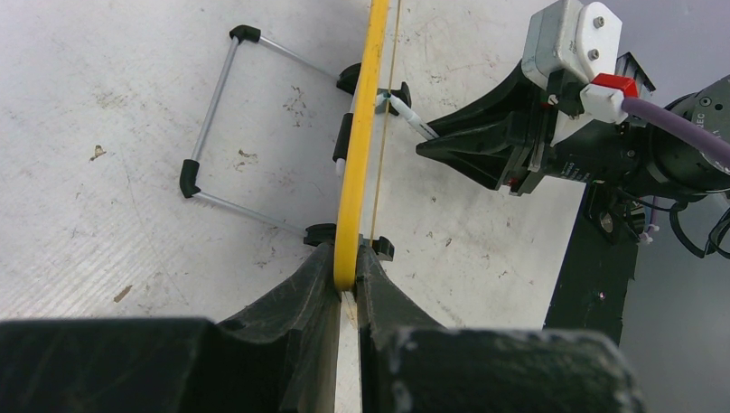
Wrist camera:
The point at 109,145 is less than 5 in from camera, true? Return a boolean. False
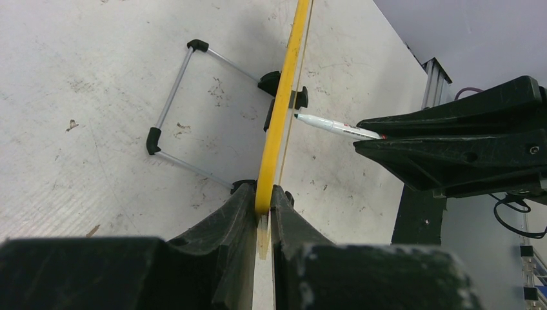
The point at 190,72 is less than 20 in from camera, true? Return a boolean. True
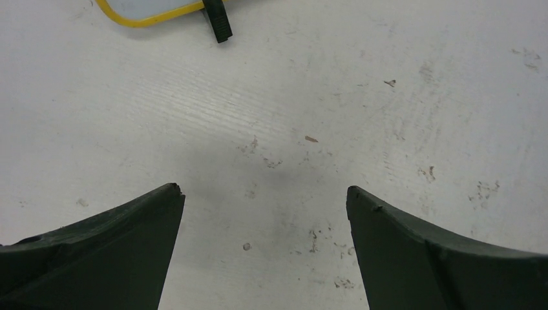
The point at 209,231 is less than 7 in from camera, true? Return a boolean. False
